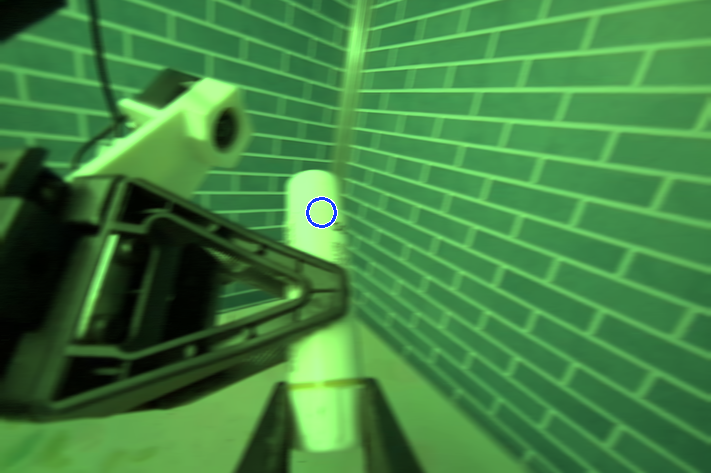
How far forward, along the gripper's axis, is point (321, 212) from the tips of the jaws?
3.9 cm.
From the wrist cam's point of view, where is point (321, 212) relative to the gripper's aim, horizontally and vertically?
Right 0.1 cm, then up 4.5 cm.
